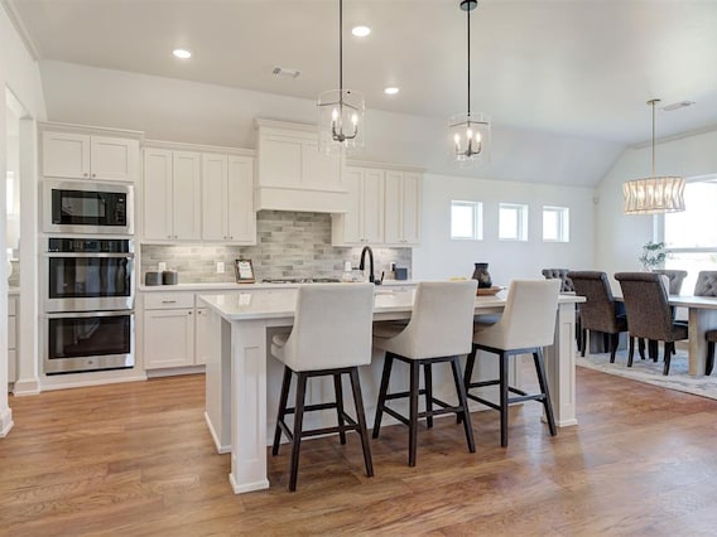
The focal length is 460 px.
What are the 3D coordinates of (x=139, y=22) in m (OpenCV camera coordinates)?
(-1.63, -1.83, 3.35)

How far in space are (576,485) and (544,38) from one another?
10.7 ft

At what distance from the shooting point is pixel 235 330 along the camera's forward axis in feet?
7.63

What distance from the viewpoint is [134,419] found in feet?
11.0

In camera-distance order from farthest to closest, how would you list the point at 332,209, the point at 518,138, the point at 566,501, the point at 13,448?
the point at 518,138 > the point at 332,209 > the point at 13,448 > the point at 566,501

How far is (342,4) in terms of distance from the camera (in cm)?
313

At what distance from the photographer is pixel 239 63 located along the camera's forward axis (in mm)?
4100

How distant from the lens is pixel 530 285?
2.92 meters

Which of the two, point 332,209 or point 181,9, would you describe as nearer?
point 181,9

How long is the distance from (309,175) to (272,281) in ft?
4.32

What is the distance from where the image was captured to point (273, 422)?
290 cm

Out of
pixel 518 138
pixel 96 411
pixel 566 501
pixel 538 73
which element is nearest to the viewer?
pixel 566 501

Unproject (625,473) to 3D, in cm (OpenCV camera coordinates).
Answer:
(146, 112, 256)

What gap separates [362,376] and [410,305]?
0.72 meters

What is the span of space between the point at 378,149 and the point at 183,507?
484 centimetres

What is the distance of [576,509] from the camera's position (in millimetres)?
2187

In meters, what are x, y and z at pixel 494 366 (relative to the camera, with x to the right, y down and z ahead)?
(1.05, 0.76, 3.60)

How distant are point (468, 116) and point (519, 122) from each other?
3.12 metres

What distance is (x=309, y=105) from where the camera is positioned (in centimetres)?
509

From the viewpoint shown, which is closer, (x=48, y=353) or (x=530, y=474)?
(x=530, y=474)

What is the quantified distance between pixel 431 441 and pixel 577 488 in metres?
0.88

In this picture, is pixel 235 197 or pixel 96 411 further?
pixel 235 197

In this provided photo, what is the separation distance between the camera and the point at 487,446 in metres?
2.91
